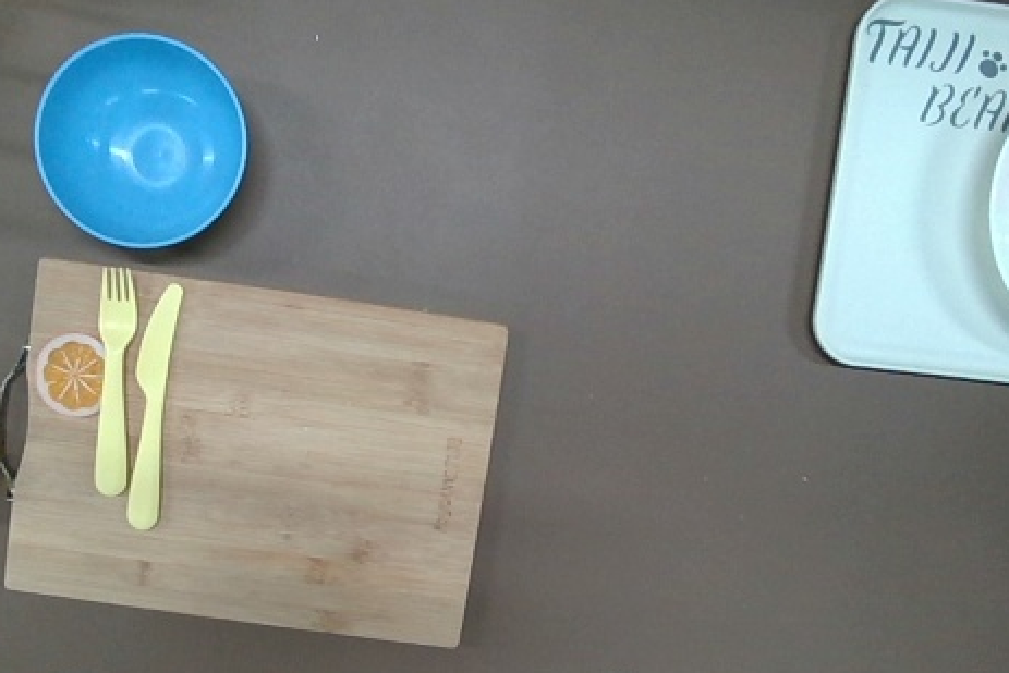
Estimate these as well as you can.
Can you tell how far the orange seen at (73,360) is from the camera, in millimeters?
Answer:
582 mm
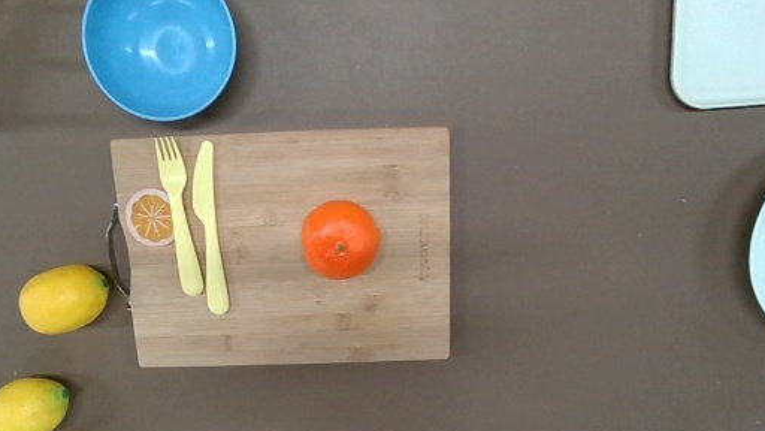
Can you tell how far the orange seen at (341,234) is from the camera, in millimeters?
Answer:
523 mm
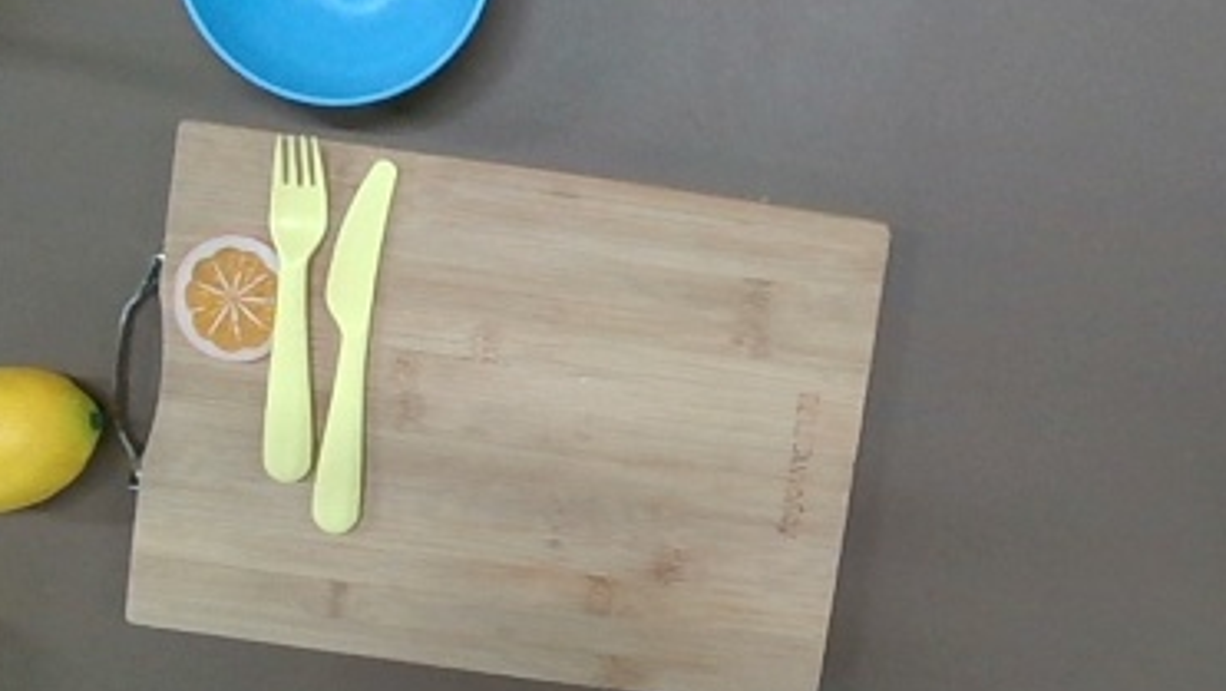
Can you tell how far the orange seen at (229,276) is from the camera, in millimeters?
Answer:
582 mm
